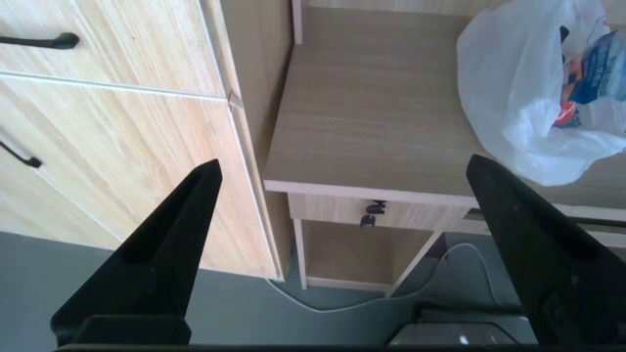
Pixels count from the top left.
1. Say which is more distant from the camera: pixel 365,220 or pixel 110,53.
pixel 365,220
2. Say which is more distant from the camera: pixel 48,124 or pixel 545,209.
pixel 48,124
3. Say which is more distant from the camera: pixel 330,27 or pixel 404,193.
pixel 330,27
4. What distance is pixel 568,196 from the camera at, in centimetres? A rough figure will do.
44
5. How far is pixel 568,196 away from pixel 404,193, in centimetres? A rough figure will do.
23
6. Can you estimate how far pixel 545,209 is from pixel 330,27, in centimetres? A rough figure will do.
64
